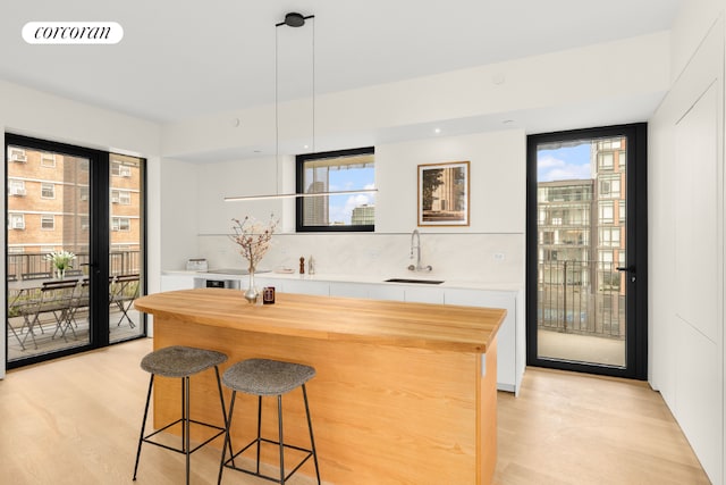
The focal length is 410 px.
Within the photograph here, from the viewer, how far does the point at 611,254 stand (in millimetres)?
3912

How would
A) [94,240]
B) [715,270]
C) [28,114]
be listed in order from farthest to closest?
[94,240] → [28,114] → [715,270]

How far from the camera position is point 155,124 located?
5.21 m

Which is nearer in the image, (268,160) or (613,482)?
(613,482)

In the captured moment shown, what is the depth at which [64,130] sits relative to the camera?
4250mm

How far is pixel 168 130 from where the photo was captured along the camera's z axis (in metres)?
5.23

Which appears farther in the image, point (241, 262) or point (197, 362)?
point (241, 262)

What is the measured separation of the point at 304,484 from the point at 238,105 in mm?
3822

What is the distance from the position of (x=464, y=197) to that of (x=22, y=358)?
478 centimetres

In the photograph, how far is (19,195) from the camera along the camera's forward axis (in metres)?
4.17

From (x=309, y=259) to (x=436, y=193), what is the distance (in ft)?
5.77

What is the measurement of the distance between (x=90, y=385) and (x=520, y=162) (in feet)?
14.6

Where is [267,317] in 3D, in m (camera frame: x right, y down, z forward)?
(-0.52, 0.41, 2.25)

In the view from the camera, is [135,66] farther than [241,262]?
No

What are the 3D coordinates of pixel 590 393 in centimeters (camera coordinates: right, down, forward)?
(193, 128, 350)

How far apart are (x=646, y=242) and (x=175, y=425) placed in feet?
13.6

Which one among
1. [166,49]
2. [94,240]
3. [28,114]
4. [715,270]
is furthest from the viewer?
[94,240]

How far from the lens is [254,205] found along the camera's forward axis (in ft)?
17.7

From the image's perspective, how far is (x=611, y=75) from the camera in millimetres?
3086

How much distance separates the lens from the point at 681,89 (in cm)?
268

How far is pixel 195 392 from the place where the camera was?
273 centimetres

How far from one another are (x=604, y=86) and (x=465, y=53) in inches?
42.1

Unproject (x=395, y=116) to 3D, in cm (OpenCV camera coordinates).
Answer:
(30, -119, 388)
